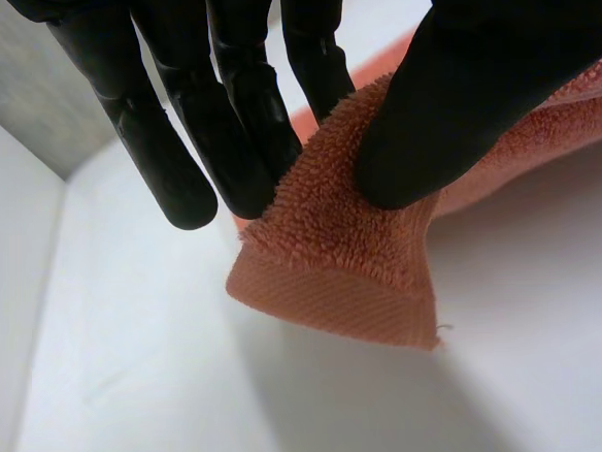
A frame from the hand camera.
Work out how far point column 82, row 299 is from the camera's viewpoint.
39.6cm
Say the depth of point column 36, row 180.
61.9cm
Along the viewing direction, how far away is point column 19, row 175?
58.2cm
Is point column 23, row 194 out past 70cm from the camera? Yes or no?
No
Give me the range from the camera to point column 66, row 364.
33.9cm
